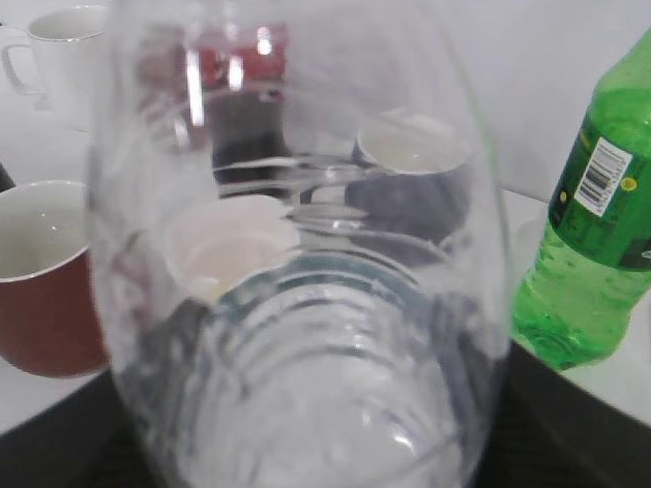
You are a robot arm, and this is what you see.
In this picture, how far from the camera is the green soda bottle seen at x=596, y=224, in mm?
~224 millimeters
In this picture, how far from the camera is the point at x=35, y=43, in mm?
~432 millimeters
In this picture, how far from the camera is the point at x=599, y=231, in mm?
~225 millimeters
